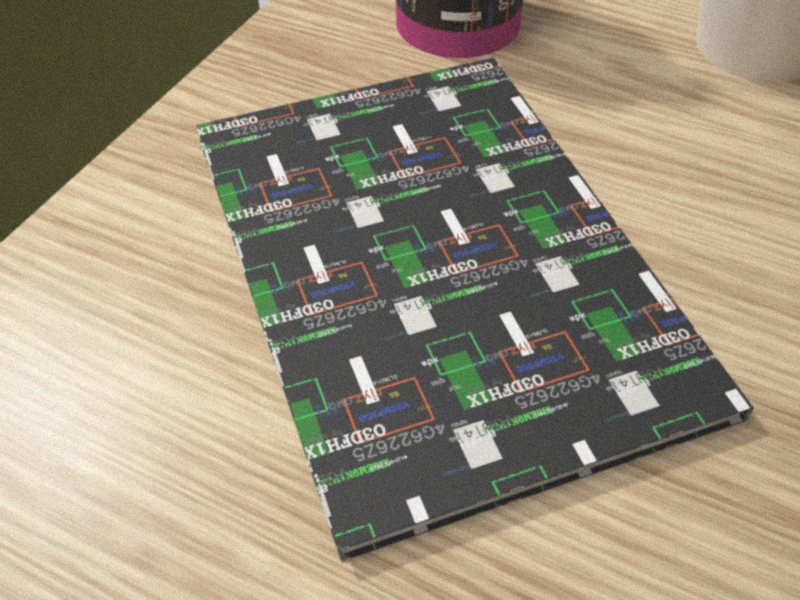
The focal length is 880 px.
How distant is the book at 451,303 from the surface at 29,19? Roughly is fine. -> around 53 cm
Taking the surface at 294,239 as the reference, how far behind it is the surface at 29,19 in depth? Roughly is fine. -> around 34 cm
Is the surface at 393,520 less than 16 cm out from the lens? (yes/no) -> no
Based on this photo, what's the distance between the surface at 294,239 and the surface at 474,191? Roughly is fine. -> around 8 cm
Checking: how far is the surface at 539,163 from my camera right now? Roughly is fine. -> around 38 cm
